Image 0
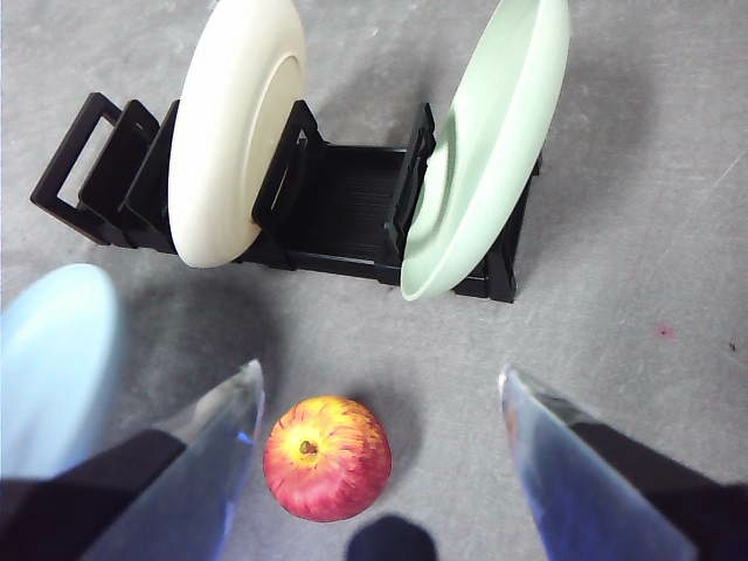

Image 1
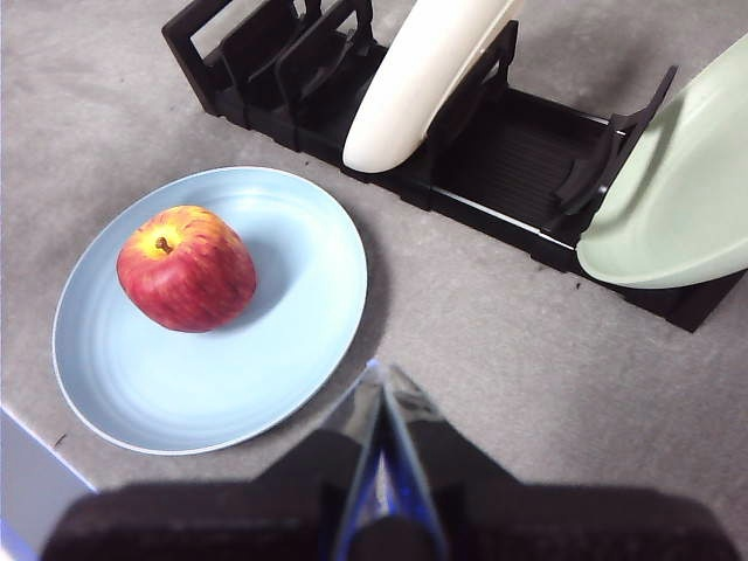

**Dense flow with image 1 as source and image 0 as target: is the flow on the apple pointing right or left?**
right

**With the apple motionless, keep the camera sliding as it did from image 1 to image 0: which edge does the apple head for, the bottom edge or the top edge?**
the bottom edge

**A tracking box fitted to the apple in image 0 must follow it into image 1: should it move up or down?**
up

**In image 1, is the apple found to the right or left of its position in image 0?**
left

